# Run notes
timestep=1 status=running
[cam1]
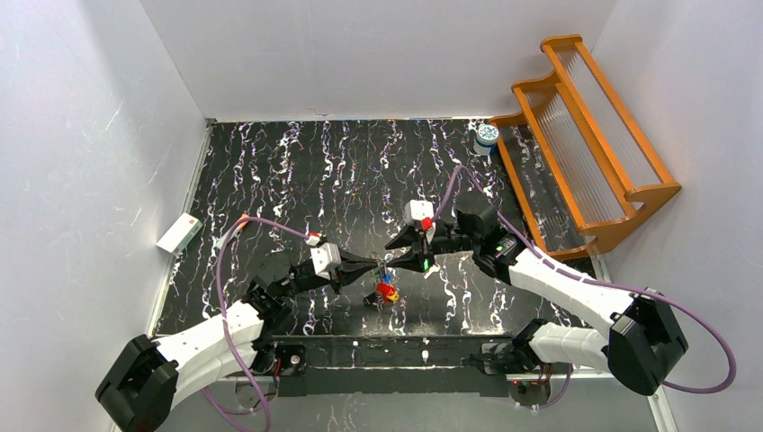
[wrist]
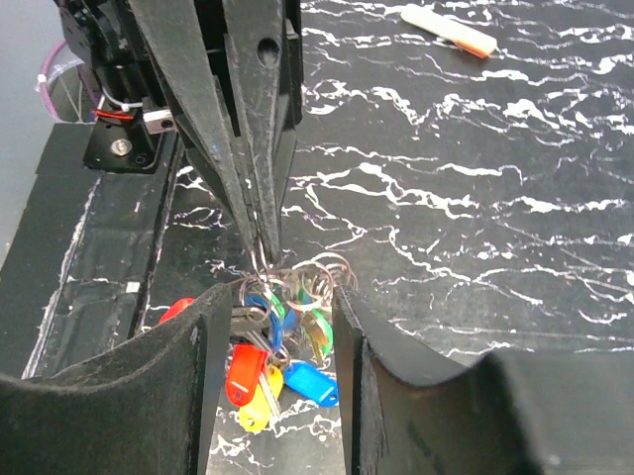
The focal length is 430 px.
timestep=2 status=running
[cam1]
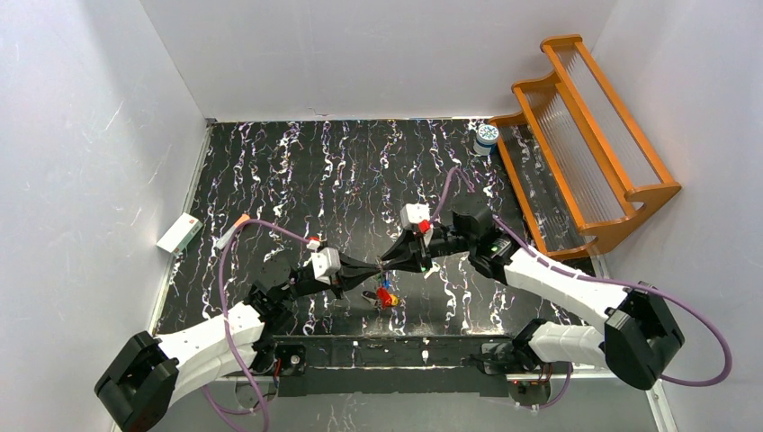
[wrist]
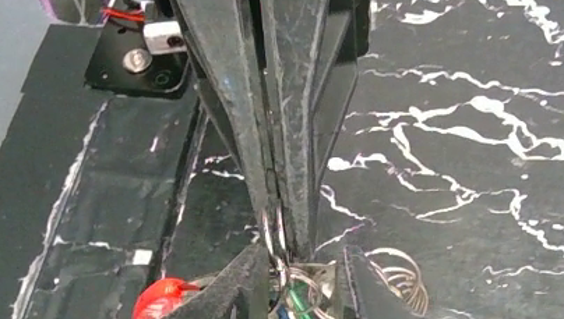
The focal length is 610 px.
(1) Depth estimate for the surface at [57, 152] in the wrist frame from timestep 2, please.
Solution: Around 40.2 cm.
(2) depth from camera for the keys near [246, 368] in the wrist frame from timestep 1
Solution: Looks like 26.4 cm.
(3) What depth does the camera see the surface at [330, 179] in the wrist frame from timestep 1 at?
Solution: It's about 41.2 cm away.
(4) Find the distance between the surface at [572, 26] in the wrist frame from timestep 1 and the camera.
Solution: Depth: 54.7 cm.
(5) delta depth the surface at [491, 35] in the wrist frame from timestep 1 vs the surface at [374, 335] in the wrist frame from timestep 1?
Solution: 43.7 cm farther.
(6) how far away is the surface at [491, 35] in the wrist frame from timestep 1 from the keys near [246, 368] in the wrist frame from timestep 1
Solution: The distance is about 49.4 cm.
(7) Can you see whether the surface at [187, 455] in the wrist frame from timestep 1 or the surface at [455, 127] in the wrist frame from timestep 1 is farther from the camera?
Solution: The surface at [455, 127] in the wrist frame from timestep 1, I'd say.
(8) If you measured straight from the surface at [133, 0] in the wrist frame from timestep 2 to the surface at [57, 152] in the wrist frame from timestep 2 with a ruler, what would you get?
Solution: Somewhere around 12.4 cm.
